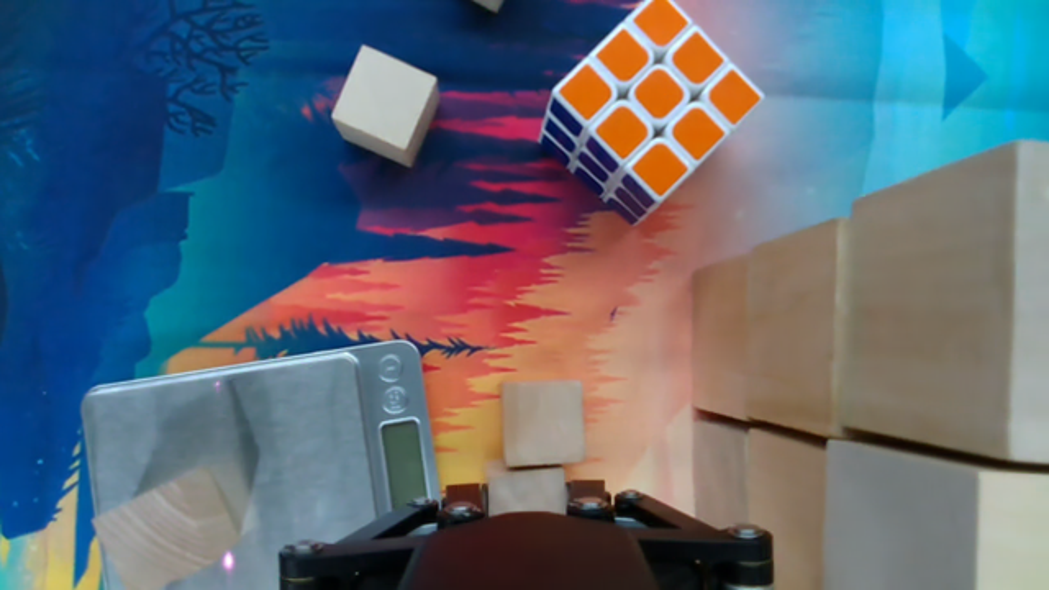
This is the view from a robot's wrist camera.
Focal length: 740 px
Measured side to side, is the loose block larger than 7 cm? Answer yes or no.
no
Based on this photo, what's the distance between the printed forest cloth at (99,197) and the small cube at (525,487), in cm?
20.3
